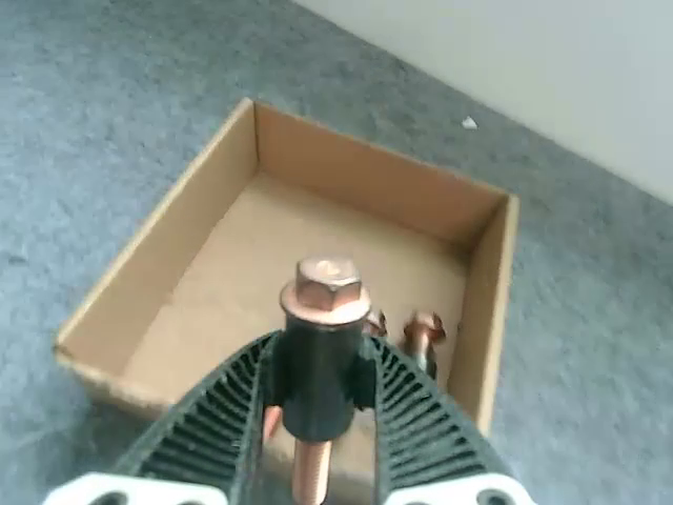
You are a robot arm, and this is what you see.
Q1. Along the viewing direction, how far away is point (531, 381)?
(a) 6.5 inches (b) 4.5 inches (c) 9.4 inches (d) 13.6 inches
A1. (c)

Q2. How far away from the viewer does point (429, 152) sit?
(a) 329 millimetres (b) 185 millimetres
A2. (a)

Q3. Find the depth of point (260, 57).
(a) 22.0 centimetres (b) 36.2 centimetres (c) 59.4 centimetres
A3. (b)

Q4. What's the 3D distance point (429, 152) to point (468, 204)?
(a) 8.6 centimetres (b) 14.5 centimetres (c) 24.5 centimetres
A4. (a)

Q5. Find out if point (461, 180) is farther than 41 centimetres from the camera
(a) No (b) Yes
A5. (a)

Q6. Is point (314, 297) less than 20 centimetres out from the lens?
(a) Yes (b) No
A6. (a)

